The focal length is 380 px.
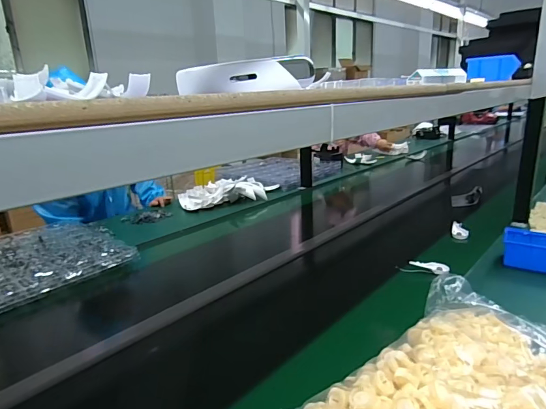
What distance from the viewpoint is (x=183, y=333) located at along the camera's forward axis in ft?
4.86

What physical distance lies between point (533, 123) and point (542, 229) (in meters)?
0.33

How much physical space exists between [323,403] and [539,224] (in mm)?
1090

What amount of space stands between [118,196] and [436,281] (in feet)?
4.50

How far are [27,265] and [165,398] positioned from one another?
711 millimetres

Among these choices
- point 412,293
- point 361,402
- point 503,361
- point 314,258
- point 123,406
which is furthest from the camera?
point 314,258

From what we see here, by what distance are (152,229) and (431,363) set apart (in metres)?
1.18

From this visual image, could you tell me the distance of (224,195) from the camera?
5.363ft

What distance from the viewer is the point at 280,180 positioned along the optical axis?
73.97 inches

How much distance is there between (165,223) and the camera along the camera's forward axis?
59.98 inches

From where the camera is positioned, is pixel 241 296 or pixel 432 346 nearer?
pixel 432 346

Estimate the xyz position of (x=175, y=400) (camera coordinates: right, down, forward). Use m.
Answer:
(-0.369, 0.743, 1.436)

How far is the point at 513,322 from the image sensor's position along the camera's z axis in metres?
0.67

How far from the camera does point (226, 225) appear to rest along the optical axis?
1.61m

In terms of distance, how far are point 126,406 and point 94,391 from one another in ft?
0.47

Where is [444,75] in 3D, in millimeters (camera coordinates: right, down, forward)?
(377, -284, 835)

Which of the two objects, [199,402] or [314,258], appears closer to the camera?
[199,402]

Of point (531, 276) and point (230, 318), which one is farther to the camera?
point (230, 318)

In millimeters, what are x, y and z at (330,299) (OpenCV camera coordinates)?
(251, 418, 1664)

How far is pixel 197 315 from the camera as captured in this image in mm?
1519

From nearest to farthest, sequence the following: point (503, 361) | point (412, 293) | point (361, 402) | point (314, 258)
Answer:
point (361, 402) < point (503, 361) < point (412, 293) < point (314, 258)

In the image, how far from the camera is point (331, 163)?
2.20 m

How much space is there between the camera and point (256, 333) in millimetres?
1606
